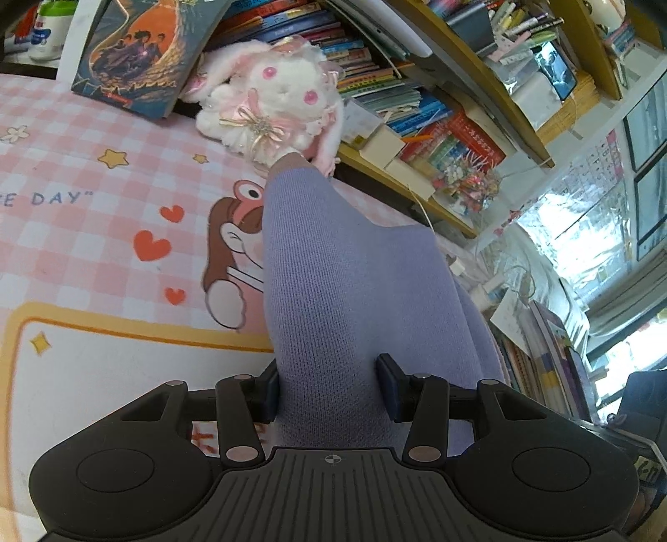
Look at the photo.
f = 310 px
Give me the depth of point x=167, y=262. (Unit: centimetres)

Its depth is about 22.3 centimeters.

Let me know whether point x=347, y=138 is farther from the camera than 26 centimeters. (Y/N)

Y

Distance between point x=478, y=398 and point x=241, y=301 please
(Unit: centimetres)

Estimated: 20.3 centimeters.

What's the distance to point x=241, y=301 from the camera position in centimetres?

Approximately 24.7 centimeters.

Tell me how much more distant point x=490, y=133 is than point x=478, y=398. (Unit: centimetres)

By about 47.8 centimeters.

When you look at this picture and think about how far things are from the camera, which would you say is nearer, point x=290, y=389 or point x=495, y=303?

Point x=290, y=389 is closer.

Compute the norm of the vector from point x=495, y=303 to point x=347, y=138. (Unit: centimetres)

My estimate is 41.1 centimeters.

